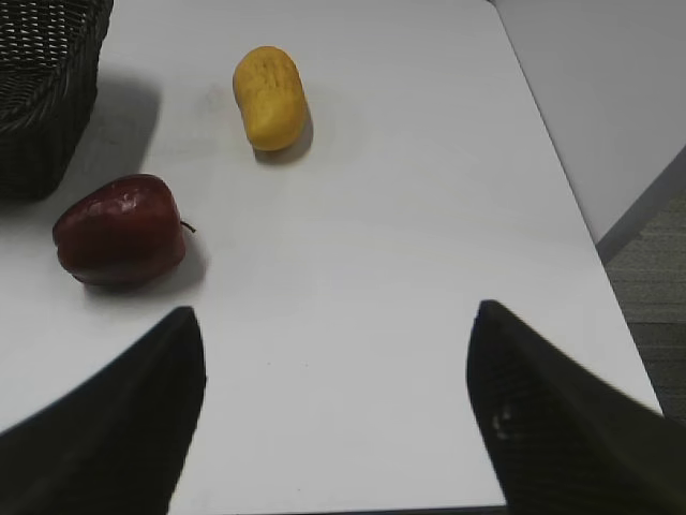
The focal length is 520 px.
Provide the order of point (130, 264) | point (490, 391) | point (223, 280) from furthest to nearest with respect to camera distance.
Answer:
point (223, 280)
point (130, 264)
point (490, 391)

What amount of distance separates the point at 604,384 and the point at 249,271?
31.0 centimetres

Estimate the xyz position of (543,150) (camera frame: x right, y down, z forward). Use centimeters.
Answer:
(17.9, -7.9, 47.8)

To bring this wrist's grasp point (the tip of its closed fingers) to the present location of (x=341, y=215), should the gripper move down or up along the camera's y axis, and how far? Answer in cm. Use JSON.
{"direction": "up", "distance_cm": 4.4}

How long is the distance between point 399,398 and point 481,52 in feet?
1.298

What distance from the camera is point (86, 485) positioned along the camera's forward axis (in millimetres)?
63

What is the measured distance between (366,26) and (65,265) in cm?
40.1

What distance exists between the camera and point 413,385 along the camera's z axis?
1.100ft

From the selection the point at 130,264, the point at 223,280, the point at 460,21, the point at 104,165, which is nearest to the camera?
the point at 130,264

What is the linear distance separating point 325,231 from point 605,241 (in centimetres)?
21.8

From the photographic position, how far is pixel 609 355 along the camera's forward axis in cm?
36.0

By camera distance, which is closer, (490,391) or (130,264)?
(490,391)

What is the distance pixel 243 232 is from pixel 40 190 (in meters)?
0.147

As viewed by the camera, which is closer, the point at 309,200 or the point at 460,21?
the point at 309,200

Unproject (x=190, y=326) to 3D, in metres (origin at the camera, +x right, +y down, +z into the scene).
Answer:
(-0.031, 0.018, 0.106)

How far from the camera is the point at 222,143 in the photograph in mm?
449

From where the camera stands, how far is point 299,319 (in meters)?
0.357

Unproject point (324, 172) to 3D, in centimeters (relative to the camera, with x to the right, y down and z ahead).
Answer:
(-1.8, -5.5, 44.1)

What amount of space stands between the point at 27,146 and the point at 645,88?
0.416 metres

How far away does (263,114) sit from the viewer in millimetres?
418

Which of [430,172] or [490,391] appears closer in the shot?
[490,391]

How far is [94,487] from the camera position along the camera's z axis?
0.066 meters

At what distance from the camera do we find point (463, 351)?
35.3 centimetres

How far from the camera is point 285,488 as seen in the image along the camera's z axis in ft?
0.962

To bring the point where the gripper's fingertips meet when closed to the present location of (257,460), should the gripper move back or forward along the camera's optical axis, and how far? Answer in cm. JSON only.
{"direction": "forward", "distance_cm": 17.9}

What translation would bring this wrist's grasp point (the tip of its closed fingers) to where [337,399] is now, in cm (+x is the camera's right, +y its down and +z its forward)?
(-0.4, 7.4, 20.4)

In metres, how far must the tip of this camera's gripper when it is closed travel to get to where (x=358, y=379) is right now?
0.223
